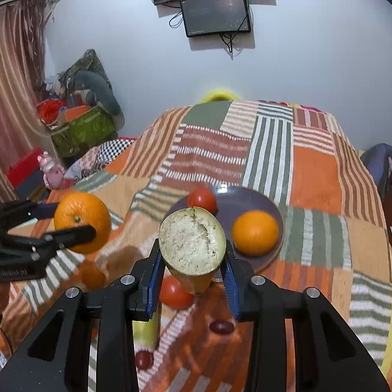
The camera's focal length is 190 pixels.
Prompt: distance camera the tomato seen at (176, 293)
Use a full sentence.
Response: The camera sees the tomato seen at (176, 293) at a depth of 191 mm.

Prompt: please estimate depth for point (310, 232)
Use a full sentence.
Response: In this image, the depth of point (310, 232) is roughly 251 mm.

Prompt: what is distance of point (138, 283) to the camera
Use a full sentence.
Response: The camera sees point (138, 283) at a depth of 72 mm.

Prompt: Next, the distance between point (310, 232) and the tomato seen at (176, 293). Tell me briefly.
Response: Straight-line distance, point (310, 232) to the tomato seen at (176, 293): 217 mm.

